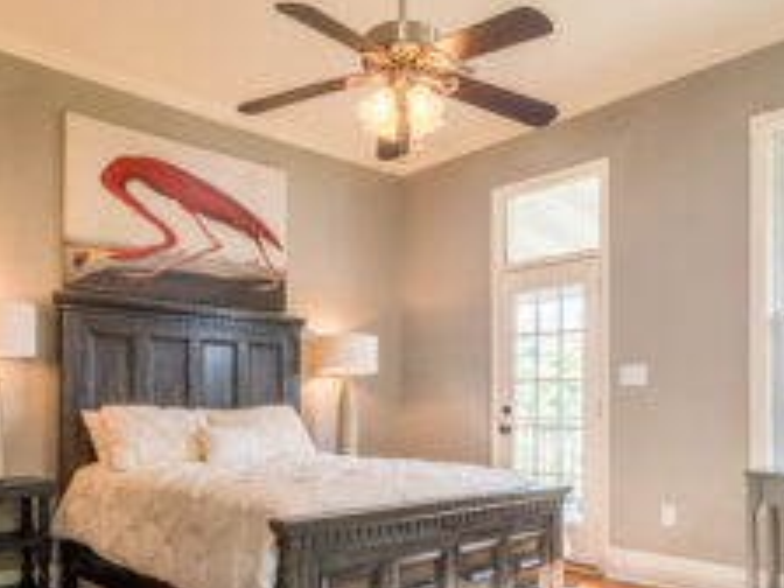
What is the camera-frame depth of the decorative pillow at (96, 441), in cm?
389.5
